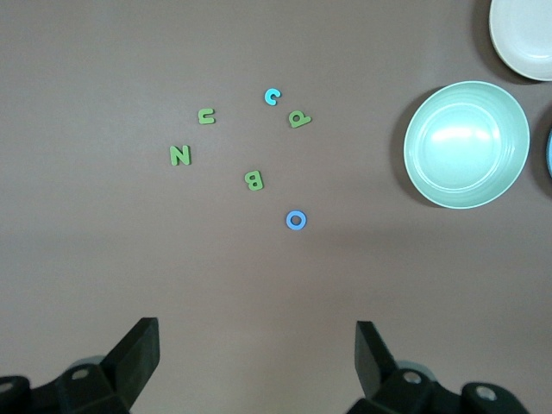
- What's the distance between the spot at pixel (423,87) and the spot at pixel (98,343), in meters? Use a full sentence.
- The Euclidean distance from the spot at pixel (423,87) to the spot at pixel (98,343) measures 0.713 m.
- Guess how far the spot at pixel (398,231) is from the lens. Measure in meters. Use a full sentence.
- The distance from the camera to the spot at pixel (398,231) is 0.569 m.
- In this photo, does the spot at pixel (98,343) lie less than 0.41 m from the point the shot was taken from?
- no
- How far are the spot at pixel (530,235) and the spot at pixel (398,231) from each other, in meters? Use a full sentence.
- The estimated distance from the spot at pixel (398,231) to the spot at pixel (530,235) is 0.231 m.
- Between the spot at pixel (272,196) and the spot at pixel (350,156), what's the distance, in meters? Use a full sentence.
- Between the spot at pixel (272,196) and the spot at pixel (350,156), the distance is 0.143 m.
